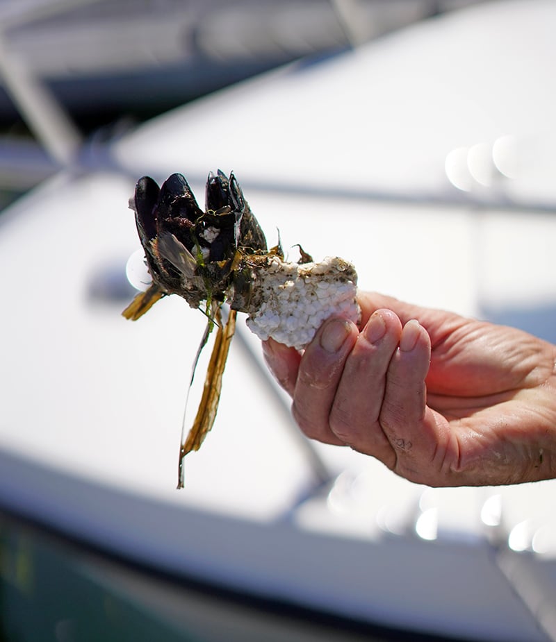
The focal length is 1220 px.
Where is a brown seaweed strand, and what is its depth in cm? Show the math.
Position in the image: (209, 391)
Edges: (178, 488), (233, 310)
Span in pixels = √((233 − 178)² + (488 − 310)²) = 186 px
True span ≈ 8.0 cm
Depth = focal length × true span ÷ span in pixels = 1220 × 8.0 ÷ 186 = 52.5 cm
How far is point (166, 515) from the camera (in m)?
0.728
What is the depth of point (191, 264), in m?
0.481
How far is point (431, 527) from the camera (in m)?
0.660
